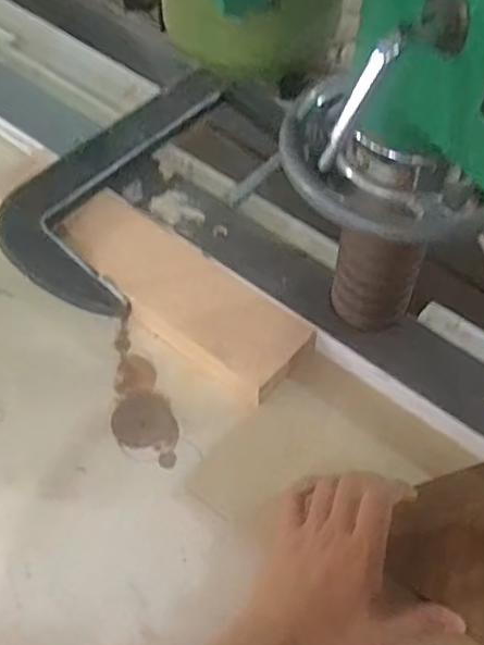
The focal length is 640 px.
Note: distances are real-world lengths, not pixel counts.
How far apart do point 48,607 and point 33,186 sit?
0.381 meters

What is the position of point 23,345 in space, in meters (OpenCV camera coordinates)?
(-0.204, 0.023, 0.598)

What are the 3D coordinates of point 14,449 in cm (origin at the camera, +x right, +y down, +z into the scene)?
(-19.3, 10.9, 53.1)

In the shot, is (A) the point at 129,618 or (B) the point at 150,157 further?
(B) the point at 150,157

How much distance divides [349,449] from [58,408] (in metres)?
0.256

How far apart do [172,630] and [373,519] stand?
17.2 centimetres

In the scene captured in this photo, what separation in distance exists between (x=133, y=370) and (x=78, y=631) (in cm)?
22.9

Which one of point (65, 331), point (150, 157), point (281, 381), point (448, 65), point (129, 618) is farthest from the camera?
point (150, 157)

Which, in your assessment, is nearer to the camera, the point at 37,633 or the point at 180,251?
the point at 37,633

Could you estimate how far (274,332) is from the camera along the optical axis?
0.565m

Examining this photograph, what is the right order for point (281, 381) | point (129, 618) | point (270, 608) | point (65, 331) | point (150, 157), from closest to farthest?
point (270, 608), point (129, 618), point (281, 381), point (65, 331), point (150, 157)

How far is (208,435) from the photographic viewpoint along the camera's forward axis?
53.6cm

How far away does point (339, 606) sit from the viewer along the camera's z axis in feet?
1.323

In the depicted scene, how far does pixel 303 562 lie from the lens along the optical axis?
428 millimetres

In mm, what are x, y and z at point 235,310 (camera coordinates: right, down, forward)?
(-6, -9, 583)

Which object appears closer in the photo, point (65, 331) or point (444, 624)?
point (444, 624)

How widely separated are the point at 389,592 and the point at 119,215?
42.4 cm

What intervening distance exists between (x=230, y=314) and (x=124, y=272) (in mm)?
111

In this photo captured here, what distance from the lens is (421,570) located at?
1.428 ft

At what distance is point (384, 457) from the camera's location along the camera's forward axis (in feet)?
1.665

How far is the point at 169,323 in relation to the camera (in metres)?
0.588

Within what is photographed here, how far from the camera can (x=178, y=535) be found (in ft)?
1.601

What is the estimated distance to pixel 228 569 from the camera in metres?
0.467
